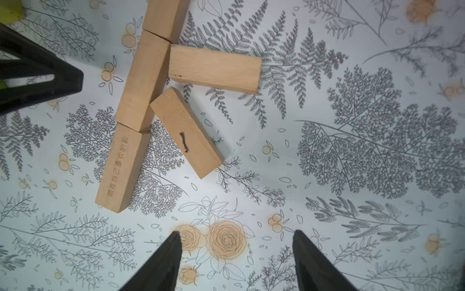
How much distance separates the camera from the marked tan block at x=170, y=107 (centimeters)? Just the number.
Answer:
13.9
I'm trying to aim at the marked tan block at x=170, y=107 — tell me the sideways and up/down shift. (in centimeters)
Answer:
5.6 to the left, then 5.3 up
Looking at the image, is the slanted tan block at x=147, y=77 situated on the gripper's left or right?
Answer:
left
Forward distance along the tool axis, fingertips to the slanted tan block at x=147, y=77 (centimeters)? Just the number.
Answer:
8.3
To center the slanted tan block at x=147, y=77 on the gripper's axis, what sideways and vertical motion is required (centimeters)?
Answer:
7.5 to the left, then 7.5 up
